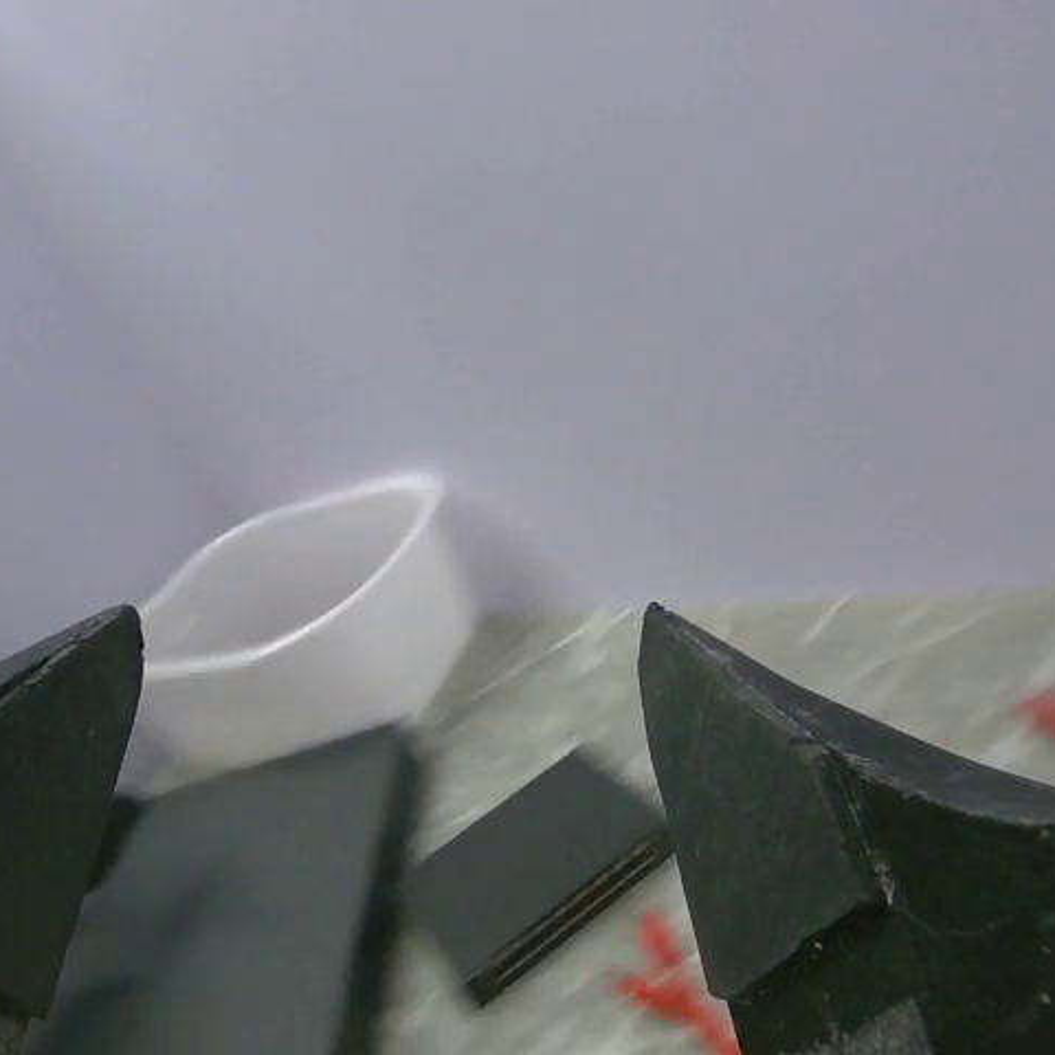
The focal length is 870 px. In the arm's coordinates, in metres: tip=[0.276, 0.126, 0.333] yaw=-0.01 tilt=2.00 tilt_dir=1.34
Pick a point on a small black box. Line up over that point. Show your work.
Small black box: at (519, 880)
Where the gripper would land: below the picture
Error right in the picture ≈ -0.082 m
Error up in the picture ≈ 0.258 m
Picture right, in the arm's axes = (cos(yaw), sin(yaw)) = (cos(-0.01), sin(-0.01)) = (1.000, -0.010)
Picture up, in the arm's axes = (-sin(yaw), cos(yaw)) = (0.010, 1.000)
Move = error right × picture right + error up × picture up = -0.082 × (1.000, -0.010) + 0.258 × (0.010, 1.000) = (-0.079, 0.259) m
New position = tip + move = (0.276, 0.126) + (-0.079, 0.259) = (0.197, 0.385) m
Distance to move = √((-0.079)² + 0.259²) = 0.271 m
Lined up before the move (within 0.02 m)? 0.271 ≥ 0.02, so no
